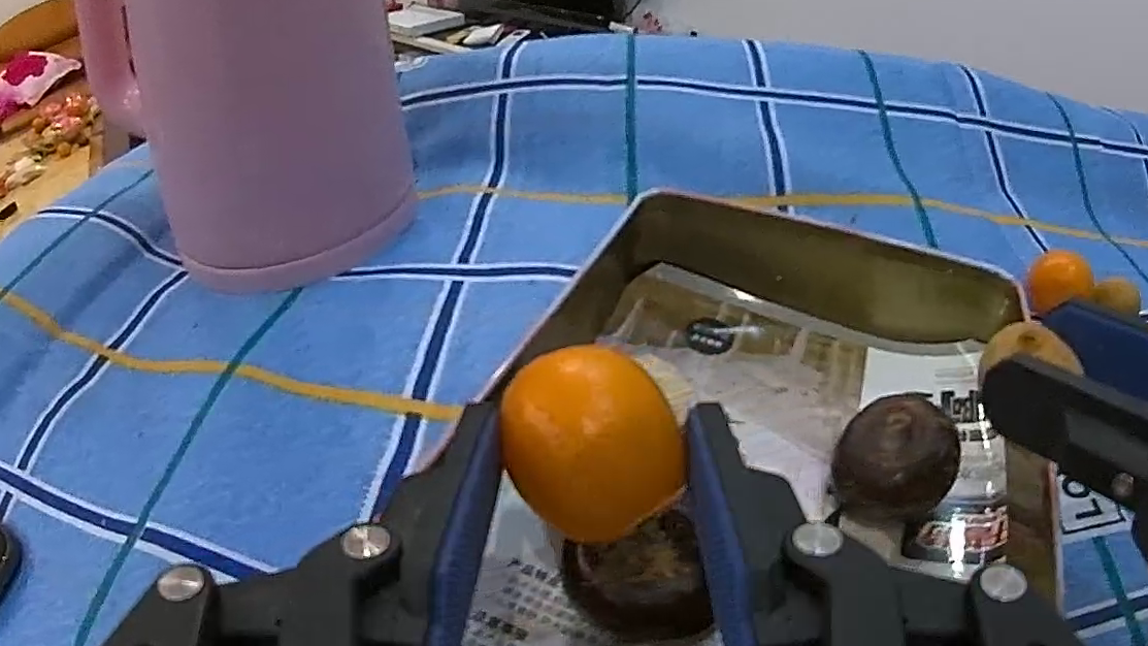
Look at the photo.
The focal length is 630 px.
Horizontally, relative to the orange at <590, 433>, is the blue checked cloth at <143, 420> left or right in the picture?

left

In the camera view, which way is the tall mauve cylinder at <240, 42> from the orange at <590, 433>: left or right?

left

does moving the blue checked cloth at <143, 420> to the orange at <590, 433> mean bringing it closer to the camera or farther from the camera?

closer

